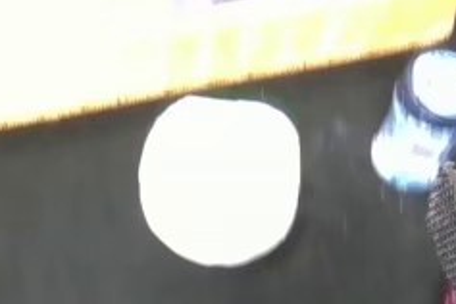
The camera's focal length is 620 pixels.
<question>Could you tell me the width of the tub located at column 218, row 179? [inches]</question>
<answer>4.1 in</answer>
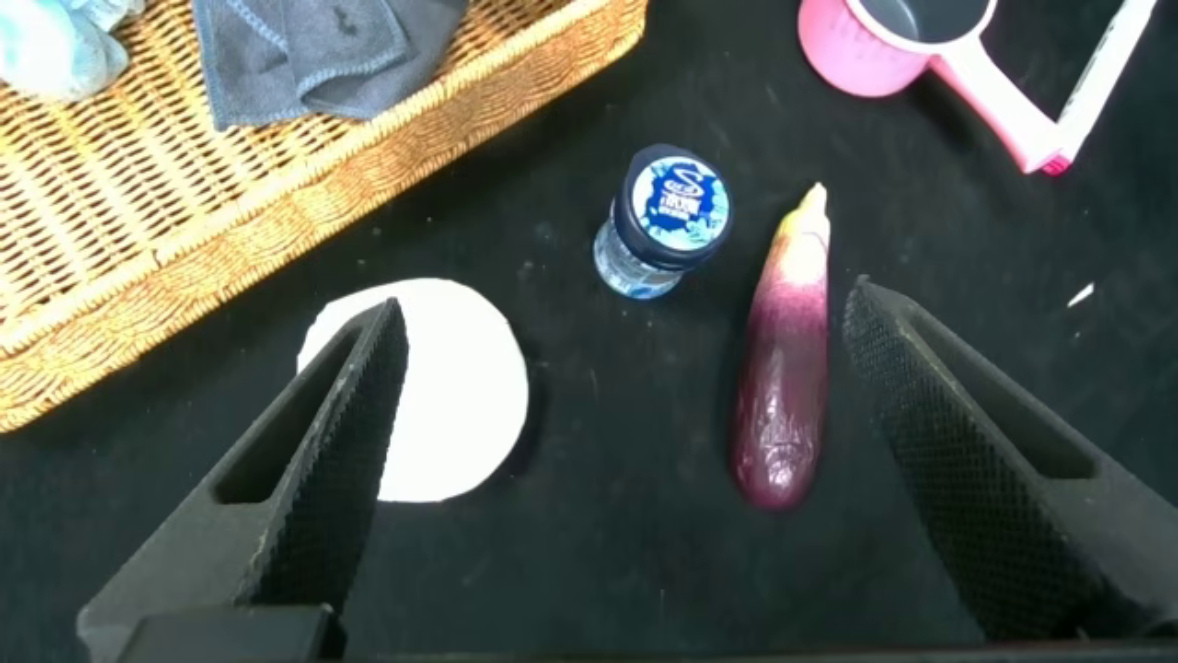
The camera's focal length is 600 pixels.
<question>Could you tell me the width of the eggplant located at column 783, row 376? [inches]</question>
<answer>1.4 in</answer>
